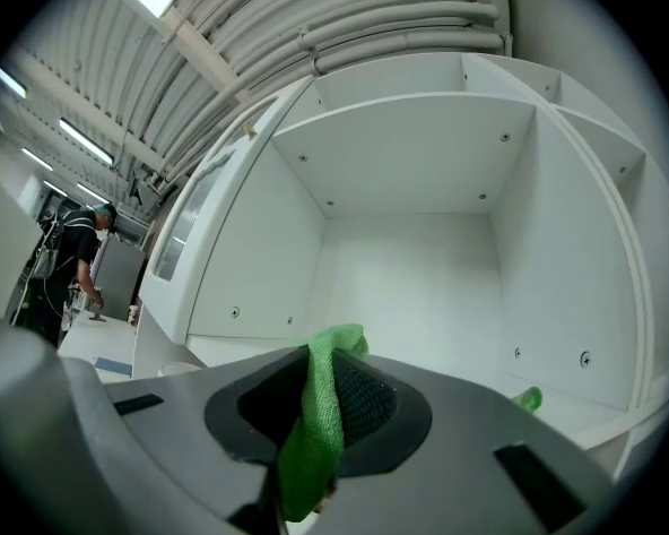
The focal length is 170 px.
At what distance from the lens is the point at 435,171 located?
24.4 centimetres

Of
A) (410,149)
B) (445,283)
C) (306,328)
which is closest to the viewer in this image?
(410,149)

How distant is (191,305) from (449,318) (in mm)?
381

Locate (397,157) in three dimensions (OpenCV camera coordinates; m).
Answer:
(0.102, -0.176, 0.240)

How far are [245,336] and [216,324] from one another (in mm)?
53

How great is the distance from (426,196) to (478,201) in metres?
0.110

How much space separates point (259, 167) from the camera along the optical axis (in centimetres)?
22.6

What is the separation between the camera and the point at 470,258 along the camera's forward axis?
0.932 feet

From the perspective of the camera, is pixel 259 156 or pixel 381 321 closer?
pixel 259 156

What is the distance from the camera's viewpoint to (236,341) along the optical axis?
0.193m

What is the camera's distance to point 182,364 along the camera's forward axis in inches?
11.35

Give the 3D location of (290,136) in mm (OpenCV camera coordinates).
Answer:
(-68, -212, 230)

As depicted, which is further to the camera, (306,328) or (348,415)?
(306,328)

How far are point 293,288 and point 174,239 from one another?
0.850 feet

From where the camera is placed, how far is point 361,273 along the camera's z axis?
0.356 meters

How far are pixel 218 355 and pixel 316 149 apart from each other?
1.039ft

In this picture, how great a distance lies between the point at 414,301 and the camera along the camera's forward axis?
300 millimetres

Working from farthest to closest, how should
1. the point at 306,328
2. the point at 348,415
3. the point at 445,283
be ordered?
the point at 306,328, the point at 445,283, the point at 348,415

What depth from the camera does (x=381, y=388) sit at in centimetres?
6.5

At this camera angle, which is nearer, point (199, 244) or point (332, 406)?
point (332, 406)

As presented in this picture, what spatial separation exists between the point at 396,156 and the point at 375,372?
291 millimetres

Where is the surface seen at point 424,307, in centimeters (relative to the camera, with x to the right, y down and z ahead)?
(16.4, 7.2, 29.0)

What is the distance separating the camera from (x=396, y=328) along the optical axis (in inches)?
11.63
